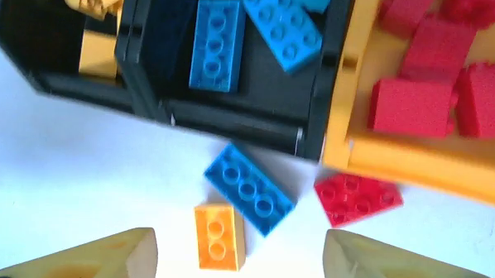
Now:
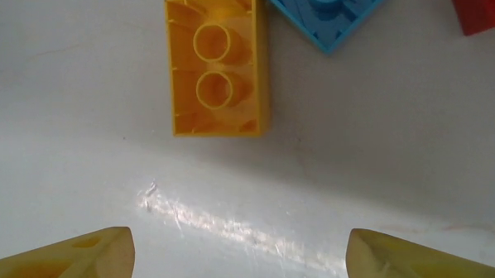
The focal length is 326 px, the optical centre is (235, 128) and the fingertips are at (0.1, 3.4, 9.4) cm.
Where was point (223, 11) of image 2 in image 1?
[219, 216]
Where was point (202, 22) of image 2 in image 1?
[210, 220]
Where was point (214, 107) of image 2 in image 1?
[216, 259]
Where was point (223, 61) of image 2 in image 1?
[220, 237]
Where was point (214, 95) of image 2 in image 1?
[217, 252]
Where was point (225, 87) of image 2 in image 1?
[221, 249]
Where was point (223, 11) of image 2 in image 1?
[220, 216]
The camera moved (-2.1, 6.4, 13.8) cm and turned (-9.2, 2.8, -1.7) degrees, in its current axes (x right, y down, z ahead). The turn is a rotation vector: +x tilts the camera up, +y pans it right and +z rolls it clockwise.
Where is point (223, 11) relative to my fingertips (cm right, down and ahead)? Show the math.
Match in image 1: (219, 216)
Lens distortion: small
With the camera's turn undone = (219, 216) rotated by (9.2, -2.8, 1.7) degrees = (202, 161)
Disparity in y = 161 - 11 = 150 px
Pixels from centre = 161 - 128 = 33 px
Depth = (focal length * move down - pixels from centre * move ahead) / disparity = (326 * 6.4 - 33 * 13.8) / 150 = (2086.4 - 455.4) / 150 = 1631 / 150 = 10.9 cm
Right of the camera = (x - centre x) * depth / focal length = (223 - 235) * 10.9 / 326 = -0.4 cm
Down from the camera = (y - centre y) * depth / focal length = (11 - 128) * 10.9 / 326 = -3.9 cm
Offset = (right, down, depth) - fingertips = (-0.4, -3.9, 10.9) - (0.1, 3.4, 9.4) = (-0.5, -7.3, 1.5) cm
Would closing now pinch that exact spot? no
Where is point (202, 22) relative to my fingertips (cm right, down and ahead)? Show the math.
Match in image 1: (210, 220)
Lens distortion: small
With the camera's turn undone = (210, 220) rotated by (9.2, -2.8, 1.7) degrees = (193, 165)
Disparity in y = 165 - 22 = 143 px
Pixels from centre = 165 - 128 = 37 px
Depth = (focal length * move down - pixels from centre * move ahead) / disparity = (326 * 6.4 - 37 * 13.8) / 143 = (2086.4 - 510.6) / 143 = 1575.8 / 143 = 11.0 cm
Right of the camera = (x - centre x) * depth / focal length = (202 - 235) * 11.0 / 326 = -1.1 cm
Down from the camera = (y - centre y) * depth / focal length = (22 - 128) * 11.0 / 326 = -3.6 cm
Offset = (right, down, depth) - fingertips = (-1.1, -3.6, 11.0) - (0.1, 3.4, 9.4) = (-1.2, -7.0, 1.6) cm
Would closing now pinch that exact spot? no
